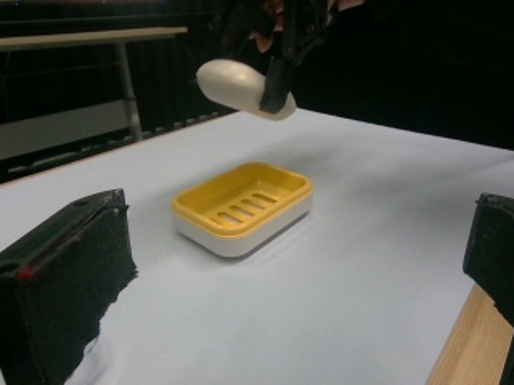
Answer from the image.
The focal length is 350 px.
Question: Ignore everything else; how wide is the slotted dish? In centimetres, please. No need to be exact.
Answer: 14 centimeters

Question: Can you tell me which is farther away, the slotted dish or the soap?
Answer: The slotted dish

